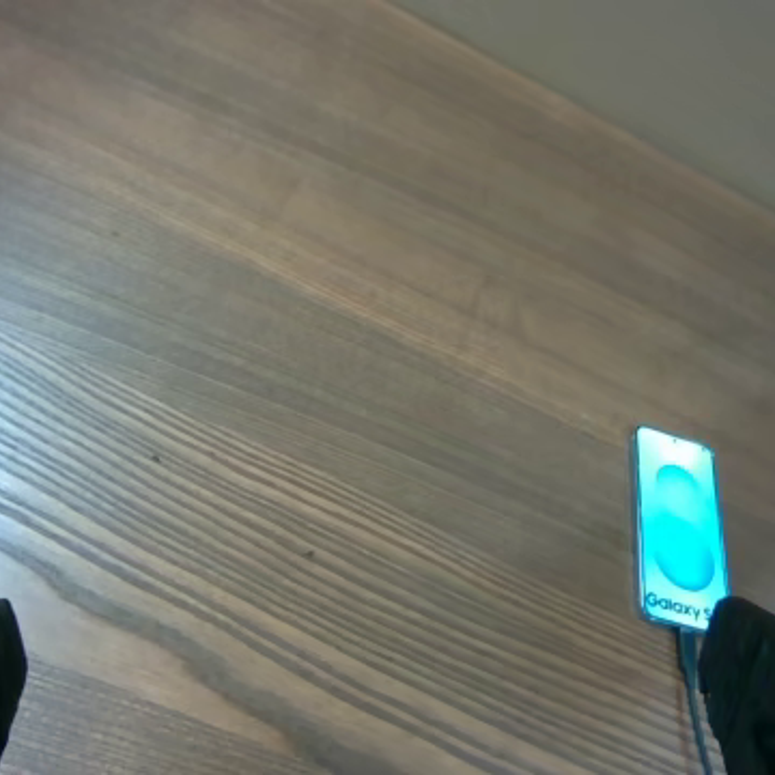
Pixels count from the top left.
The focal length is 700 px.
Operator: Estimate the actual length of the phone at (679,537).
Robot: About 138 millimeters.
